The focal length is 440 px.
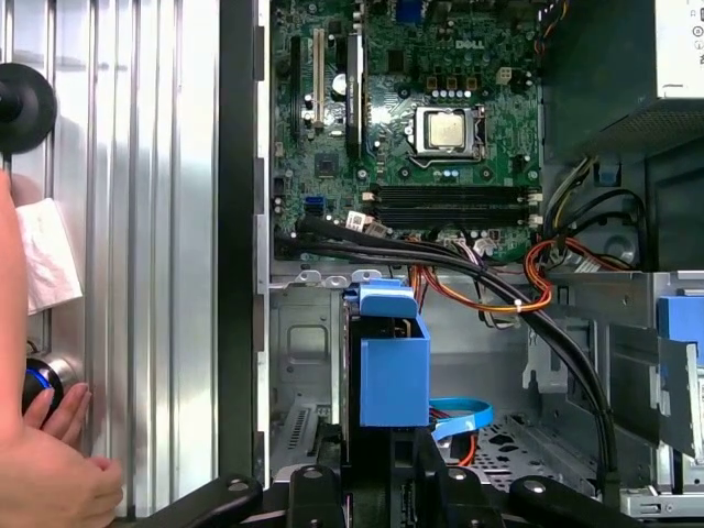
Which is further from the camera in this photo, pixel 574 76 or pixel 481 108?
pixel 481 108

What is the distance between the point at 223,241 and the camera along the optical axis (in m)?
0.234

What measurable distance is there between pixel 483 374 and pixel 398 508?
308mm

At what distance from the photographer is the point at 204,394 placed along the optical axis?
15.94 inches

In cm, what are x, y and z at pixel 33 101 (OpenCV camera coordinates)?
(-29.5, -15.5, 39.8)

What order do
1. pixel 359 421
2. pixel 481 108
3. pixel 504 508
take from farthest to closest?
1. pixel 481 108
2. pixel 359 421
3. pixel 504 508

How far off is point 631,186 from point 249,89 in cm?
36.5

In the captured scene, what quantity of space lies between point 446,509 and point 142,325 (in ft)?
1.250

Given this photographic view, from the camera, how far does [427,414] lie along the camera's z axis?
0.389ft

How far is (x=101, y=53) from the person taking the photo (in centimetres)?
40.9

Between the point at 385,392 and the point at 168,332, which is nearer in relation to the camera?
the point at 385,392

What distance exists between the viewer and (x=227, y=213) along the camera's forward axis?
9.24 inches

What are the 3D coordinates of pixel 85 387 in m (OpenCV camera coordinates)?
(-0.243, 0.108, 0.392)

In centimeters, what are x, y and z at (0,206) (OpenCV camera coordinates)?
(-30.3, -5.4, 37.0)

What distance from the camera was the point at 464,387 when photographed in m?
0.406

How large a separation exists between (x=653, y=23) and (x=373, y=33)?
223mm

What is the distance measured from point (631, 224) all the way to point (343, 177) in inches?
10.80

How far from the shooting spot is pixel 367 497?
127 mm

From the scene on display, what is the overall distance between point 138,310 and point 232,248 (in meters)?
0.224

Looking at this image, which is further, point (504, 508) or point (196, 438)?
point (196, 438)

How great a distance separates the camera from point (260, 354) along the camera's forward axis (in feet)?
0.787

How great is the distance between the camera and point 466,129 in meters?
0.392

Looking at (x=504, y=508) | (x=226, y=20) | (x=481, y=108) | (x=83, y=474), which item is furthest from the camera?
(x=481, y=108)
